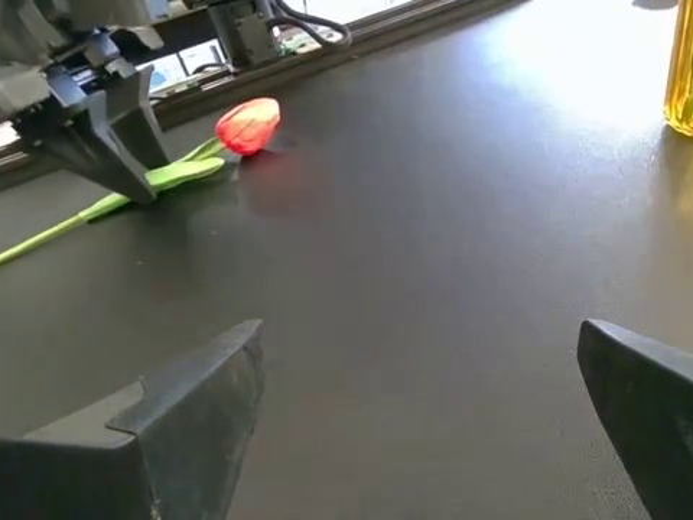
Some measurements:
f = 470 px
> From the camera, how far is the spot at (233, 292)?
The camera is 23.8 cm from the spot at (233, 292).
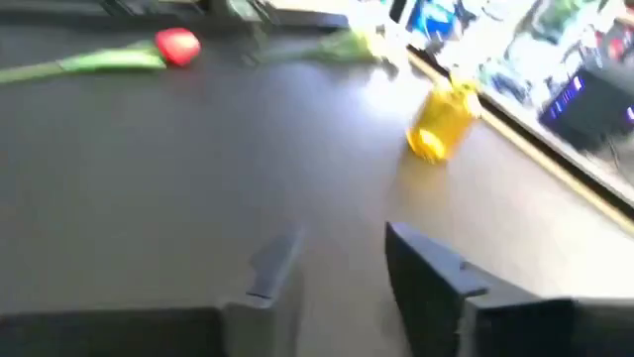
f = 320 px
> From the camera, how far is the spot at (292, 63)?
The camera is 50.9 cm from the spot at (292, 63).
